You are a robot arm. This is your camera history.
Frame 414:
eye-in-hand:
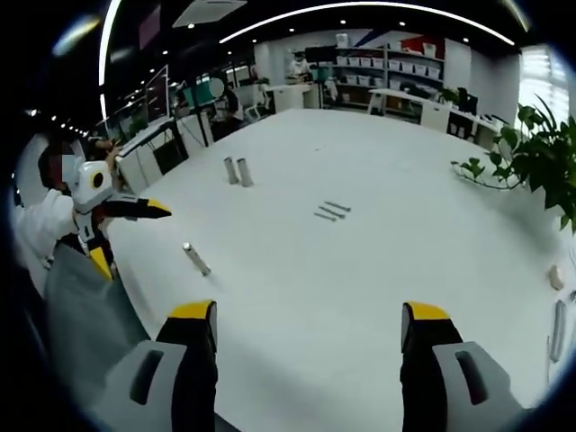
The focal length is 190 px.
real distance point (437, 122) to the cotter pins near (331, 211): 2.67 m
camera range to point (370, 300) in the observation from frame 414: 0.21 m
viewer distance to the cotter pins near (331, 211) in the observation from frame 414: 0.33 m
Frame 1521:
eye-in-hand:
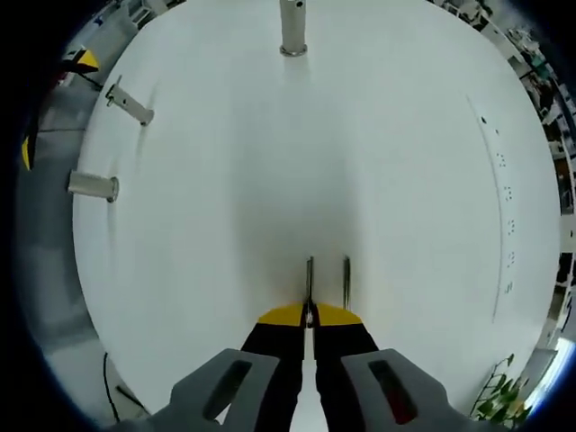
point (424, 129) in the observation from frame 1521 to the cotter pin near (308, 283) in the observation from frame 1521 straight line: 0.16 m
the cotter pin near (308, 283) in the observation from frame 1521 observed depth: 0.12 m
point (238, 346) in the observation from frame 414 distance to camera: 0.18 m
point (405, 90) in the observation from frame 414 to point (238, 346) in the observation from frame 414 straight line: 5.32 m
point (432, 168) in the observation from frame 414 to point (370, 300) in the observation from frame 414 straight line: 0.43 m
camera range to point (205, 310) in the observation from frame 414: 0.08 m
